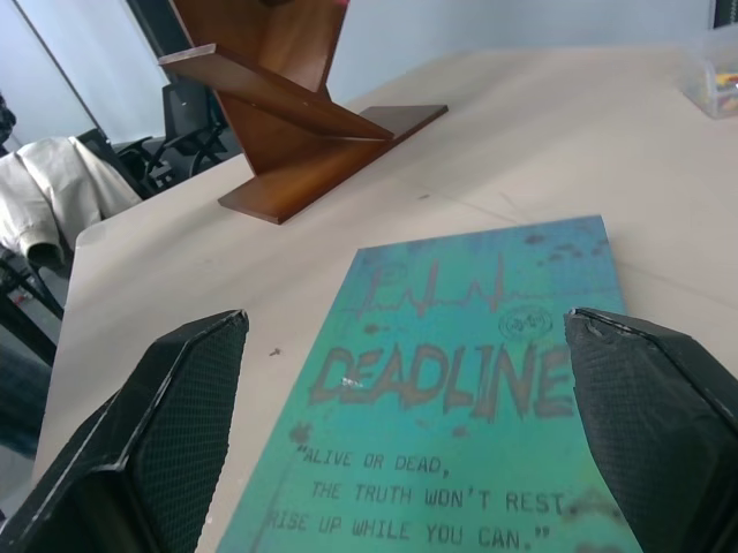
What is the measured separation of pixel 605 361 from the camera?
0.268 ft

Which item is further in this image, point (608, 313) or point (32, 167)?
point (32, 167)

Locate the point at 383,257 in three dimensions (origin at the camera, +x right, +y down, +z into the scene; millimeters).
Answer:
(13, -12, 309)

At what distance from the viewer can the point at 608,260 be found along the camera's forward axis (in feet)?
0.75

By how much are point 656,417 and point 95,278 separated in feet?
2.06

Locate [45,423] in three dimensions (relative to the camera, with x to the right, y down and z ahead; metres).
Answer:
(-0.251, 0.116, 0.350)

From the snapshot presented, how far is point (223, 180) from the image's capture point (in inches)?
27.99

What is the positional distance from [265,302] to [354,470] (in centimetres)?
21.1

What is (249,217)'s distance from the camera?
54.1cm

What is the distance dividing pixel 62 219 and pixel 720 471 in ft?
5.24

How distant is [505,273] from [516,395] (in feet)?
0.27

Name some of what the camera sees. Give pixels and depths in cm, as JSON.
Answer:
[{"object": "teal book", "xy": [462, 380], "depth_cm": 20.3}]

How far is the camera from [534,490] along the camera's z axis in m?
0.16

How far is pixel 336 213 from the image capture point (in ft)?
1.52

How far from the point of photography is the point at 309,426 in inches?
8.40

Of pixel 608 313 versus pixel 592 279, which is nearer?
pixel 608 313

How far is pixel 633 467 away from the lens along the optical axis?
72 mm

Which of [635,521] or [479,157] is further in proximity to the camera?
[479,157]
